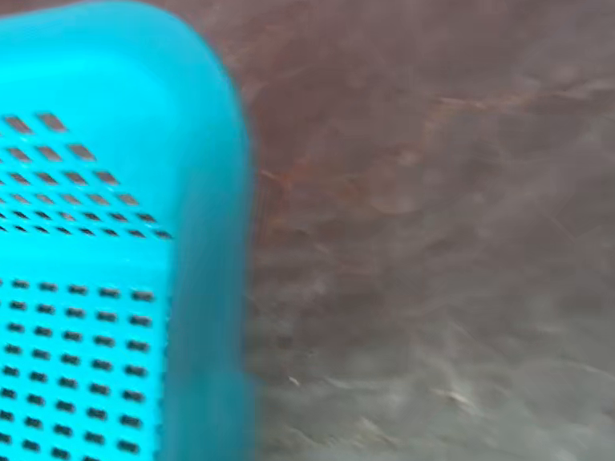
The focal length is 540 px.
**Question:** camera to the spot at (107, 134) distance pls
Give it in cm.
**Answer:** Maybe 12.6 centimetres.

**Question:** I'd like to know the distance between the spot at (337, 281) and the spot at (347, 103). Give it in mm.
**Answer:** Roughly 57 millimetres.

